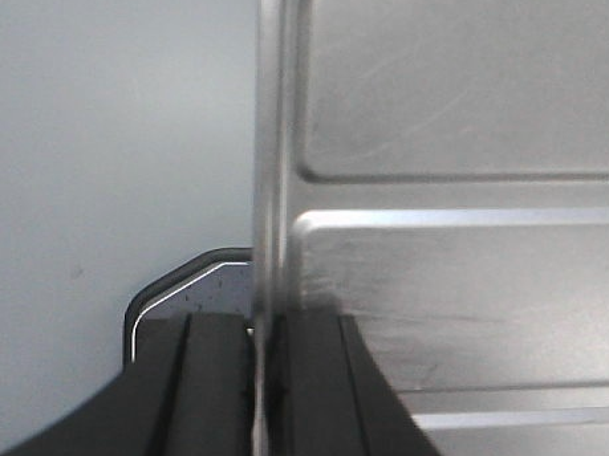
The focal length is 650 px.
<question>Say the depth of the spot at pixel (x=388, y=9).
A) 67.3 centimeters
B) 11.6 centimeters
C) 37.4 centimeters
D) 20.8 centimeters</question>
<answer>B</answer>
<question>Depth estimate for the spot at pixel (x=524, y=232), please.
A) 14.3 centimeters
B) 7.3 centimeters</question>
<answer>A</answer>
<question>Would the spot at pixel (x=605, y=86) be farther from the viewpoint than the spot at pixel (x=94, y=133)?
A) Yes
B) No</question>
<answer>B</answer>
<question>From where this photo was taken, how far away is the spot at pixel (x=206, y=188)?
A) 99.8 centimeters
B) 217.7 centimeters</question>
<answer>A</answer>
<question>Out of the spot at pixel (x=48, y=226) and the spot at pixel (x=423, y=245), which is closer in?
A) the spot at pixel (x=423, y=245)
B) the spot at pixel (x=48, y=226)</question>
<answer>A</answer>
